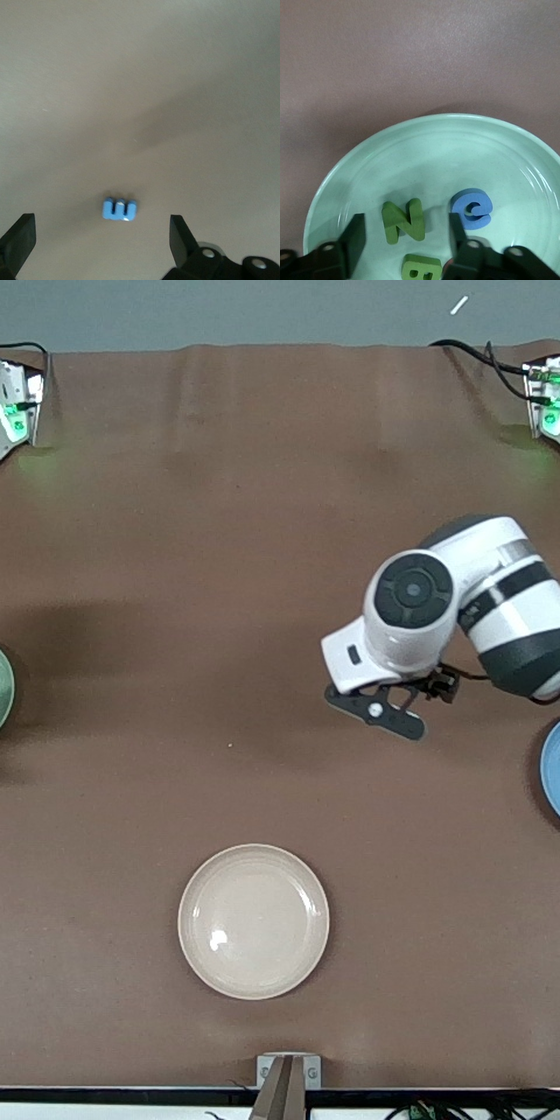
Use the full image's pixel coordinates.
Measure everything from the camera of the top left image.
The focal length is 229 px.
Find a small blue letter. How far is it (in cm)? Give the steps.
Pixel: (119, 209)
Opposite edges: (102, 208), (136, 210)
Size in the image = √((136 − 102)² + (210 − 208)²) = 34 px
Physical size ≈ 3.9 cm
Depth = focal length × physical size / size in the image = 229 × 3.9 / 34 = 26.3 cm
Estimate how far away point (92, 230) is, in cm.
27.9
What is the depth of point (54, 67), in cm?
21.9
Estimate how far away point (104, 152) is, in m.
0.25
